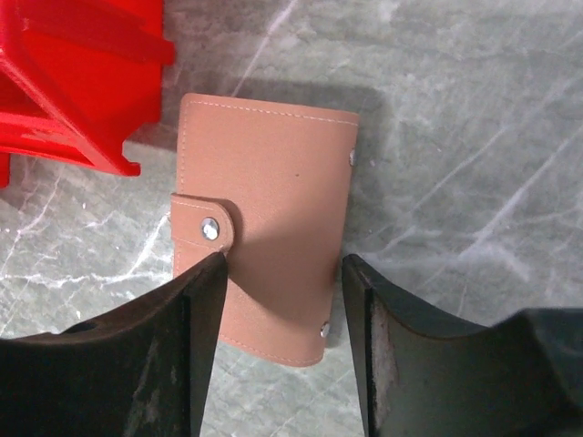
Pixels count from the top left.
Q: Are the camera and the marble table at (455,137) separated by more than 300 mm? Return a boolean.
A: False
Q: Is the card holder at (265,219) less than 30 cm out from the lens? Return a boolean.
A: True
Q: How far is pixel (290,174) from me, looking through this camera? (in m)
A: 0.132 m.
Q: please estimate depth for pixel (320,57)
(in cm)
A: 14.3 cm.
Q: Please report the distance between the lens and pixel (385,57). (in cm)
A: 13.4 cm.
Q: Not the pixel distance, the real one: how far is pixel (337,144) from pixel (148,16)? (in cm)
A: 10.6 cm.
